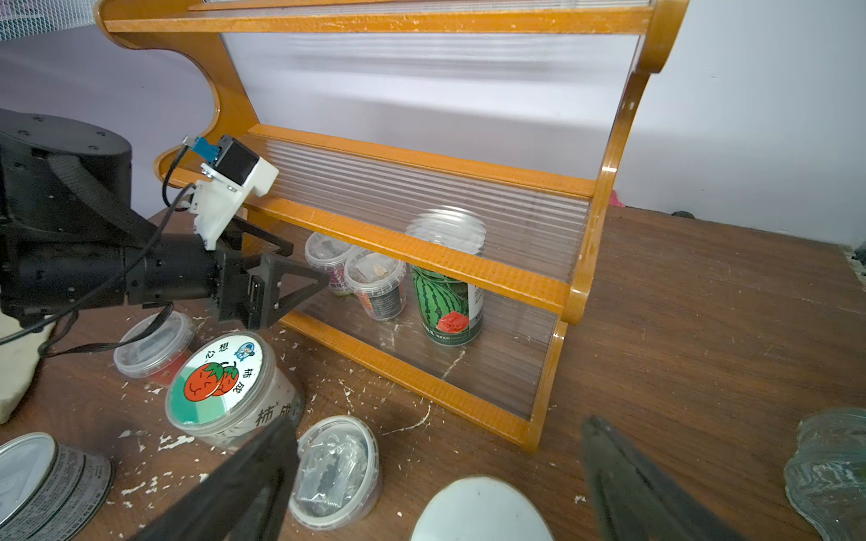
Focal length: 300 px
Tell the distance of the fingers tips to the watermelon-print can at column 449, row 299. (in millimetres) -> approx. 191 millimetres
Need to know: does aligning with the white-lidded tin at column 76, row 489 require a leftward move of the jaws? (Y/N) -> Y
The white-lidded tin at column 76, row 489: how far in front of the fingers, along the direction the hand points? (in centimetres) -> approx. 8.7 centimetres
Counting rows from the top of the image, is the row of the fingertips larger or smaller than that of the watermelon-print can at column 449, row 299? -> larger
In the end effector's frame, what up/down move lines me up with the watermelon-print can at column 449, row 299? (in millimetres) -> down by 68 millimetres
